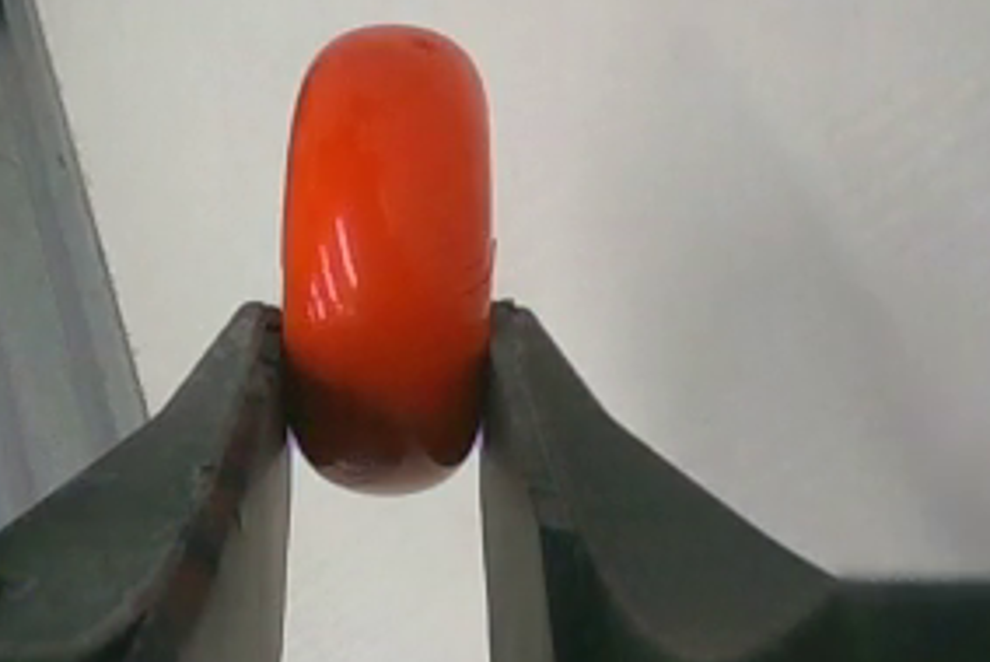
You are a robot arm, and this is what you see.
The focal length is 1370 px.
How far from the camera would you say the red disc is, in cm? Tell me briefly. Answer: About 12.6cm from the camera.
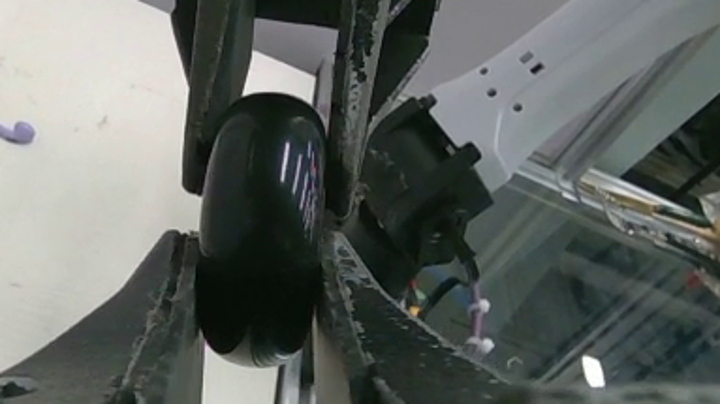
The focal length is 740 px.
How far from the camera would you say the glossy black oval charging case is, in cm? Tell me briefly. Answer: About 11.4cm from the camera.
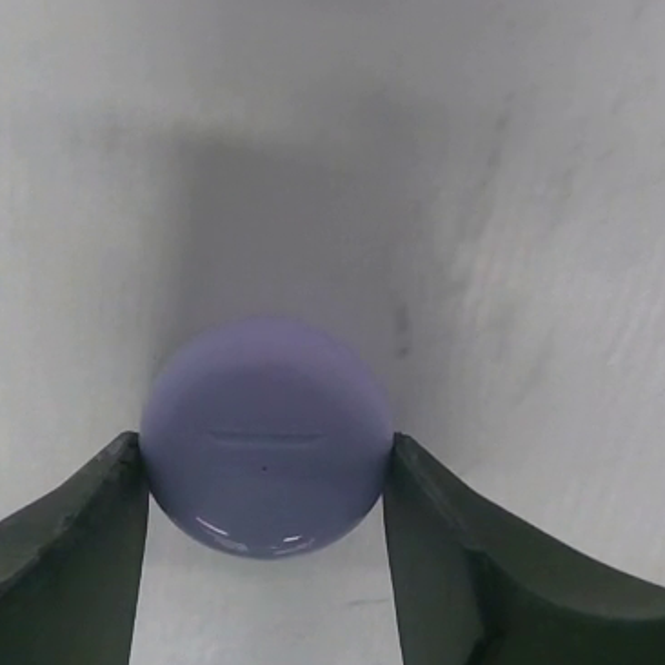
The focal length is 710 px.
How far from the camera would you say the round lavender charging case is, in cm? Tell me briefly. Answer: About 12.8cm from the camera.
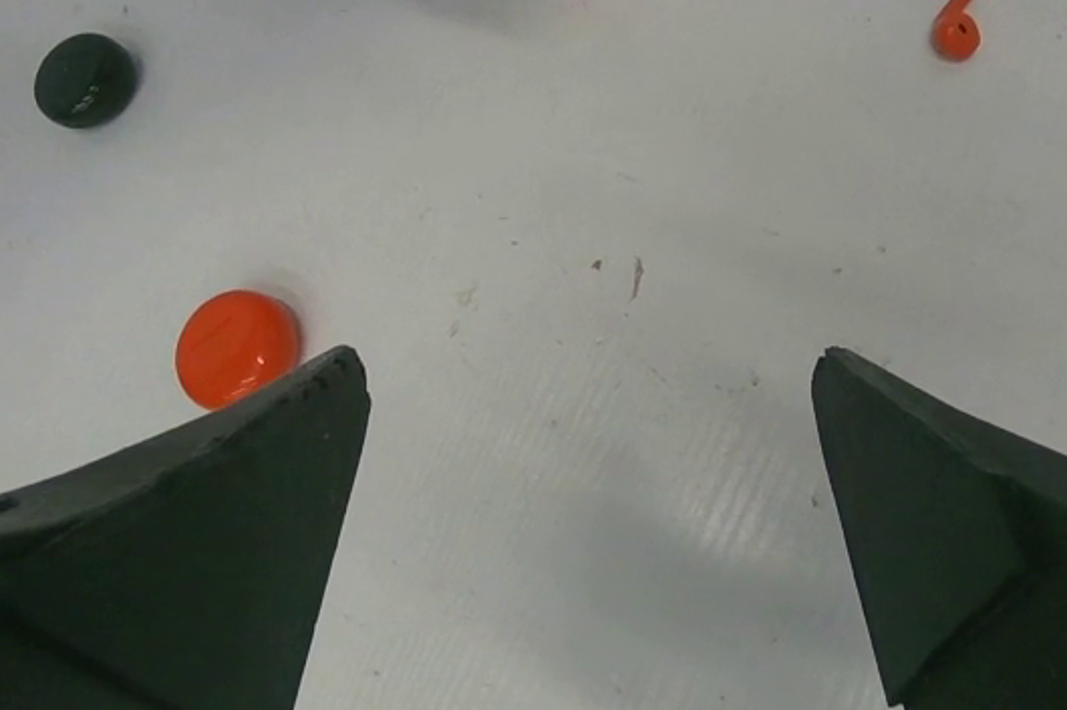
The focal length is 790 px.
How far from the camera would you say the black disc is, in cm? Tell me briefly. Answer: About 37.2cm from the camera.
